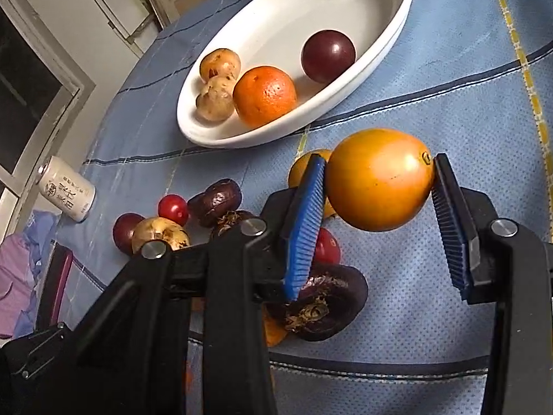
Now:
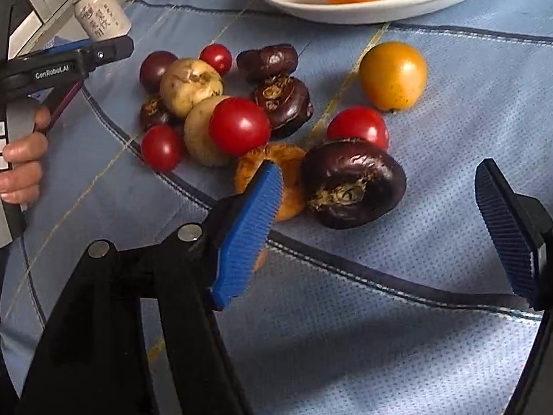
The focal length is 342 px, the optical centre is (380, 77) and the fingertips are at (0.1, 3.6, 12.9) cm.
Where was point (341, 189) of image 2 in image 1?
[306, 310]
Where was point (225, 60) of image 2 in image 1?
[181, 208]
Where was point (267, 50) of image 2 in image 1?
[210, 191]
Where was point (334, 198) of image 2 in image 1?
[304, 319]
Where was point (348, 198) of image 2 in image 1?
[317, 314]
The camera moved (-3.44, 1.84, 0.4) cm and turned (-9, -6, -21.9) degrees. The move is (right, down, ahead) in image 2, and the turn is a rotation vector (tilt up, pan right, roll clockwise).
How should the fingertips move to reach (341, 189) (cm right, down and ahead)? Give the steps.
Match in image 1: (306, 310)
Lens distortion: too large to triangulate
Estimated depth ~ 13.3 cm
Right of the camera ~ -1.6 cm
Down from the camera ~ 4.5 cm
From the fingertips = (right, down, depth) - fingertips = (-1.6, 4.5, 13.3) - (0.1, 3.6, 12.9) = (-1.7, 0.9, 0.4) cm
Would closing now pinch that exact spot? yes
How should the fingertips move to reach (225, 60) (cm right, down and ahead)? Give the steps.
Match in image 1: (181, 208)
Lens distortion: too large to triangulate
Estimated depth ~ 24.3 cm
Right of the camera ~ -11.8 cm
Down from the camera ~ -1.3 cm
From the fingertips = (right, down, depth) - fingertips = (-11.8, -1.3, 24.3) - (0.1, 3.6, 12.9) = (-11.9, -4.9, 11.4) cm
Would closing now pinch that exact spot? no
